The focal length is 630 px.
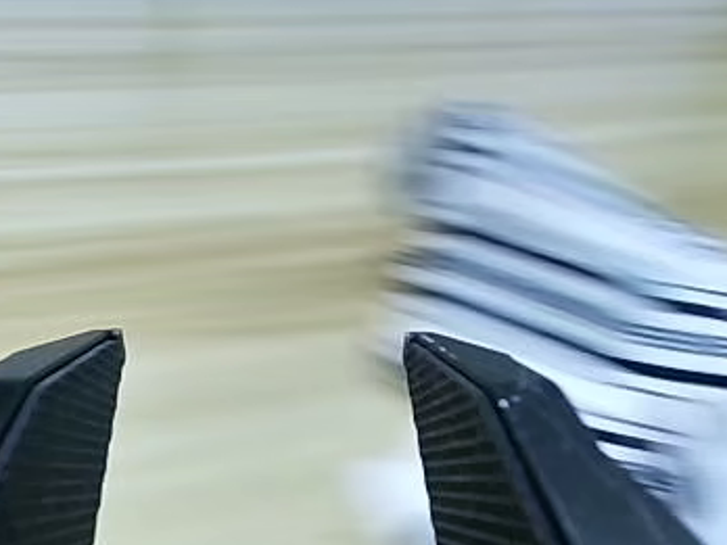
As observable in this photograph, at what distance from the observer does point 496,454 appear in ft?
0.216

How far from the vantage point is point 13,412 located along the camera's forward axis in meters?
0.061

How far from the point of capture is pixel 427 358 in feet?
0.291

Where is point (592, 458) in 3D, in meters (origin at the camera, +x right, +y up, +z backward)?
(0.022, -0.018, -0.064)

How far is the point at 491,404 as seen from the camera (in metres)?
0.070

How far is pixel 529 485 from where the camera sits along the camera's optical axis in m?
0.061

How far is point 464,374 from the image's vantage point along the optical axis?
77mm

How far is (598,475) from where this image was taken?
62mm

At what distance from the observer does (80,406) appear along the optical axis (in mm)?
77

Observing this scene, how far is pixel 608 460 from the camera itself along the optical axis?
0.065 m
